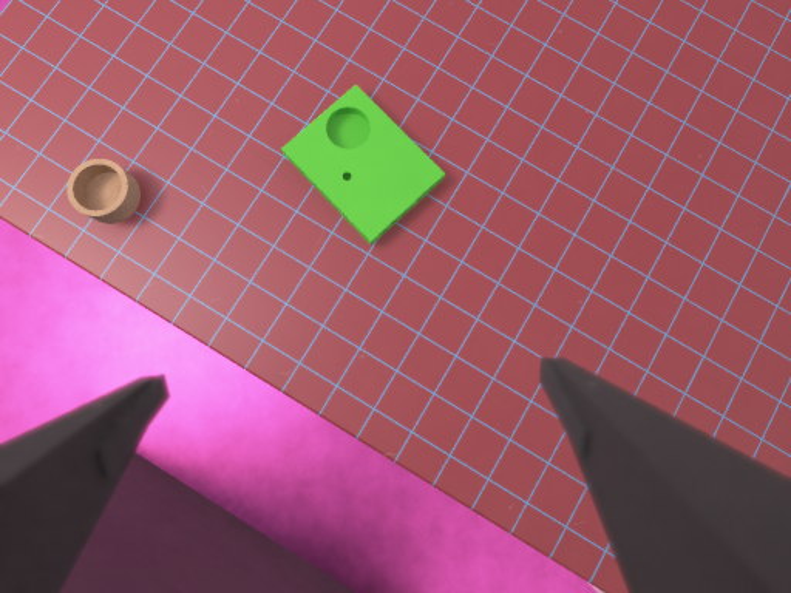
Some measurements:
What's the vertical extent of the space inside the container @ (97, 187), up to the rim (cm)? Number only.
1.5
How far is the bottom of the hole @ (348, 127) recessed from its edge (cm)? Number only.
1.0
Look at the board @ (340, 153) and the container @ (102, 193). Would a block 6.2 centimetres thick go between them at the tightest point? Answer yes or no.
yes
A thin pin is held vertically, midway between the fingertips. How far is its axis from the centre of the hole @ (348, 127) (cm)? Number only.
18.0
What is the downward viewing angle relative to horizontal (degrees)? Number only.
82
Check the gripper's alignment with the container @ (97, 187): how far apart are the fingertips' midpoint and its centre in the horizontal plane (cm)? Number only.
23.2
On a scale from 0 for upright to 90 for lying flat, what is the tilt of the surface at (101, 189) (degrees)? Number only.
90
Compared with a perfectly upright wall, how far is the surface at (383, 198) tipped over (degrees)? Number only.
90
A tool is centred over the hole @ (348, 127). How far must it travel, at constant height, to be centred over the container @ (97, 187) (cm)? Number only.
18.1
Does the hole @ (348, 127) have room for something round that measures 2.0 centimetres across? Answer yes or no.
yes
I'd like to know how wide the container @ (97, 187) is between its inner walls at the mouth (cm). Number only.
3.4
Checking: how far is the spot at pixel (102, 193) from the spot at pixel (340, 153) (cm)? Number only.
17.5
